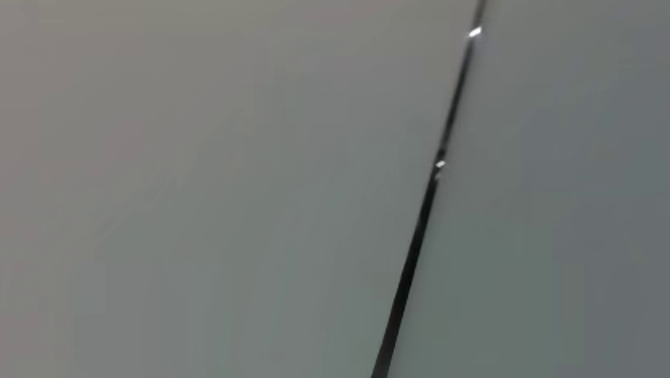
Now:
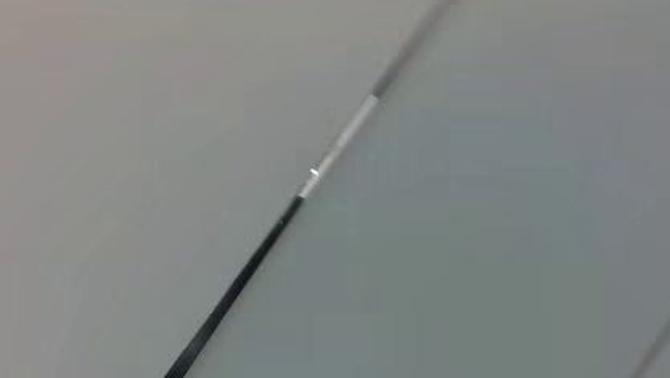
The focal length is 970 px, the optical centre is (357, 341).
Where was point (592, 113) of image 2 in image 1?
[669, 12]
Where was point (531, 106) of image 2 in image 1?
[609, 31]
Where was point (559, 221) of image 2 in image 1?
out of view
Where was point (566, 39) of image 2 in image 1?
out of view
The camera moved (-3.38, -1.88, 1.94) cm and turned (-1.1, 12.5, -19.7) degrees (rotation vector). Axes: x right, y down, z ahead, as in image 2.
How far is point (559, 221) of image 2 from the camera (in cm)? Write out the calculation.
In image 1: out of view, so can't triangulate
Depth ~ 65.4 cm
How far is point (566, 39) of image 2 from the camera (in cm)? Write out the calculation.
In image 1: out of view, so can't triangulate
Depth ~ 73.9 cm
